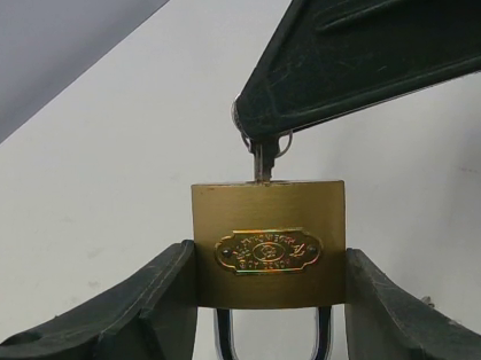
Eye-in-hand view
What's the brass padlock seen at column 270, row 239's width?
46 millimeters

